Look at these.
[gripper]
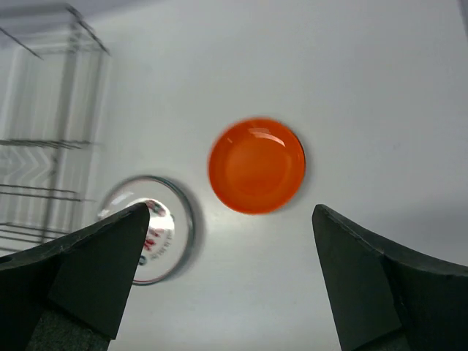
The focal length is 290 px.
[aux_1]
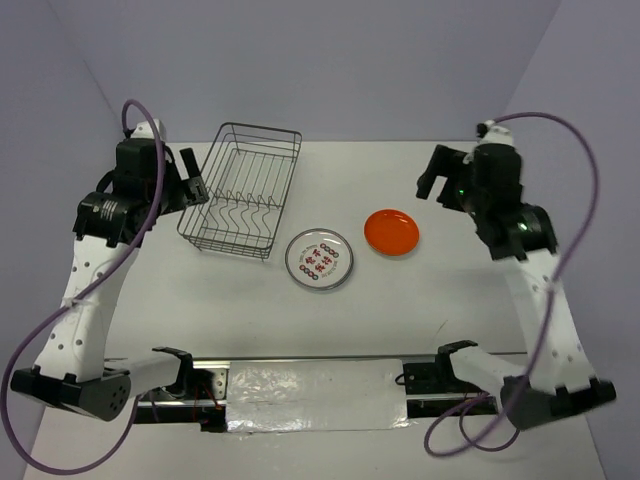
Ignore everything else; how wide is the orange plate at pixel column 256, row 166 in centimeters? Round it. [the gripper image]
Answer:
About 15 centimetres.
